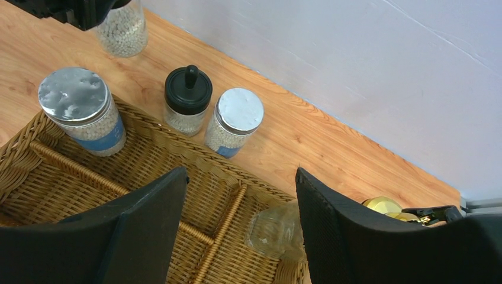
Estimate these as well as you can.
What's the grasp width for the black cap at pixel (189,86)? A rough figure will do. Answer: 61 mm
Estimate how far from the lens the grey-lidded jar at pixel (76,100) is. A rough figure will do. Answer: 236 mm
